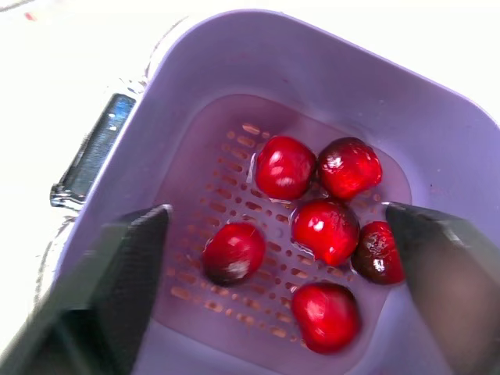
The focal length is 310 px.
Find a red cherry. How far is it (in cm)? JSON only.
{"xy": [349, 169], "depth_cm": 14.4}
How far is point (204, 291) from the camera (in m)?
0.156
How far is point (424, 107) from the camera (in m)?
0.123
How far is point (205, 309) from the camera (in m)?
0.155
